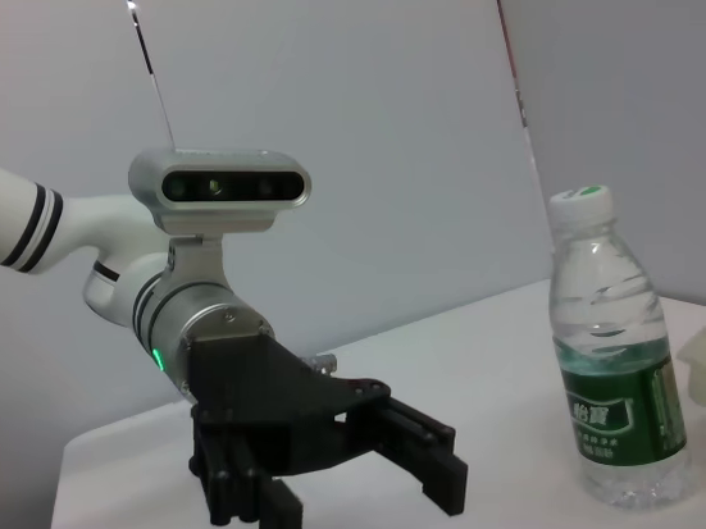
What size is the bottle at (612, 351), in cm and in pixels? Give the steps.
Actual size ≈ 17.9 cm
Edge pixels: (582, 188), (642, 509)
Size in pixels = √((642 − 582)² + (509 − 188)²) = 327 px
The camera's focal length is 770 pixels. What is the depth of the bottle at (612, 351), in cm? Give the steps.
Depth = focal length × actual size ÷ size in pixels = 770 × 17.9 ÷ 327 = 42.1 cm
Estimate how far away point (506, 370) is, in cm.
67.9
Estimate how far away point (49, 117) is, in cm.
78.9
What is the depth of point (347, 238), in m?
0.877
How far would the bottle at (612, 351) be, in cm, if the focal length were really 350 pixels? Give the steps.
Depth = focal length × actual size ÷ size in pixels = 350 × 17.9 ÷ 327 = 19.2 cm
